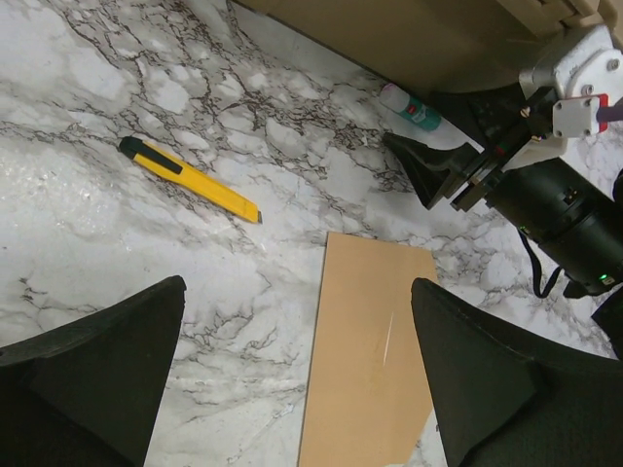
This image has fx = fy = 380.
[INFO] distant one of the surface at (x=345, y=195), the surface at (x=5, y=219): The surface at (x=345, y=195)
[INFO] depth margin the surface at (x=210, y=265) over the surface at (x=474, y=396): 18.4 centimeters
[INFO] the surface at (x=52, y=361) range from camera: 7.3 centimeters
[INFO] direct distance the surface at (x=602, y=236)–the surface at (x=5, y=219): 37.0 centimeters
